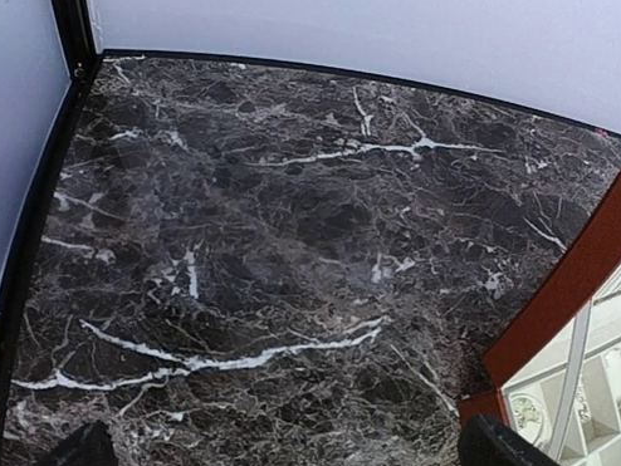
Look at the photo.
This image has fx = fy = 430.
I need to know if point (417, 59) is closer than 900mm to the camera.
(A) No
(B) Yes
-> B
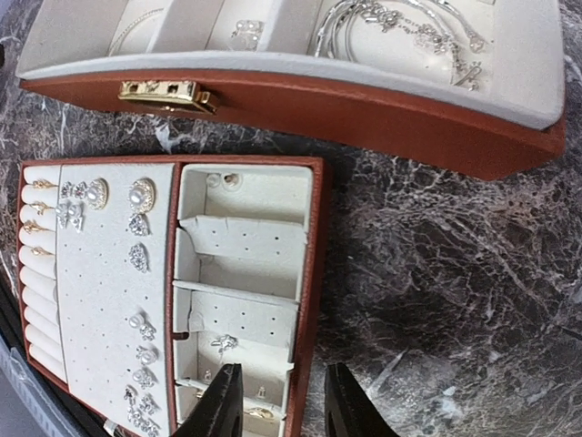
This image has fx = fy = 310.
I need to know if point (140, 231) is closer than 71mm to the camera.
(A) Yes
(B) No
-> B
